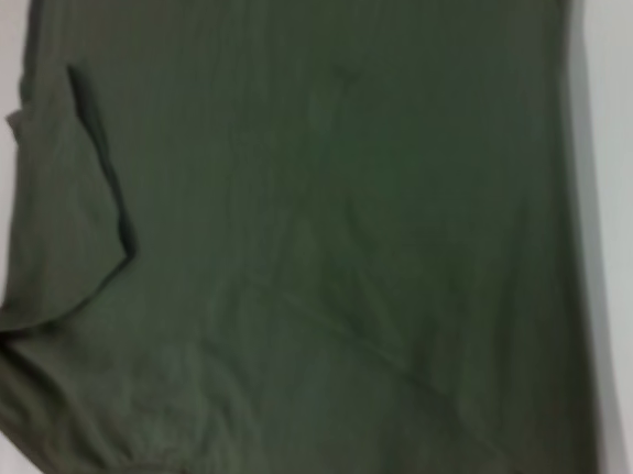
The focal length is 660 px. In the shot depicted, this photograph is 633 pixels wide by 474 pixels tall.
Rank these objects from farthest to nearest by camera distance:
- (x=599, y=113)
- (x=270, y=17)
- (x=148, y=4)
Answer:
(x=148, y=4)
(x=270, y=17)
(x=599, y=113)

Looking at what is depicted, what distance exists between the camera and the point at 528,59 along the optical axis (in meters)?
0.262

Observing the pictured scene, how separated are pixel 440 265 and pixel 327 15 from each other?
0.149 metres

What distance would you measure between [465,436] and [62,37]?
46.5 centimetres

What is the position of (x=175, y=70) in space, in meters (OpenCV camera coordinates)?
(-0.091, -0.107, 0.436)

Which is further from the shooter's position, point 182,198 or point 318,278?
point 182,198

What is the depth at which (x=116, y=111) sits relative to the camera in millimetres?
483

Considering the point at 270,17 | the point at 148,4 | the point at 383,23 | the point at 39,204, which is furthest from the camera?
the point at 39,204

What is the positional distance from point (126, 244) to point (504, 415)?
29.2 centimetres

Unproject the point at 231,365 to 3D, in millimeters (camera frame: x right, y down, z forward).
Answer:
(-46, 71, 367)

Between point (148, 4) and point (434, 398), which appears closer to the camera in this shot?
point (434, 398)

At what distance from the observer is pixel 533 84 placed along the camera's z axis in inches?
10.21

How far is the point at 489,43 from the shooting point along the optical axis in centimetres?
27.5

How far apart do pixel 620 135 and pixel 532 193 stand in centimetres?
3.7

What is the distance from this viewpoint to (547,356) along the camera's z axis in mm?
245

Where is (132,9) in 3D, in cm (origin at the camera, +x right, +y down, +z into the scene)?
(-13.0, -16.2, 48.3)

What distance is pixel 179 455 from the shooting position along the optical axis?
1.286 ft

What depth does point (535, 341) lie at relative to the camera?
0.814ft

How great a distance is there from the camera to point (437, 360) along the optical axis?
0.275m

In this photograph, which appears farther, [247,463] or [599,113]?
[247,463]

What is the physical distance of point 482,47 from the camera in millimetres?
277

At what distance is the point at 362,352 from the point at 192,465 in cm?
14.5

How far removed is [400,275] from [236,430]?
5.35 inches
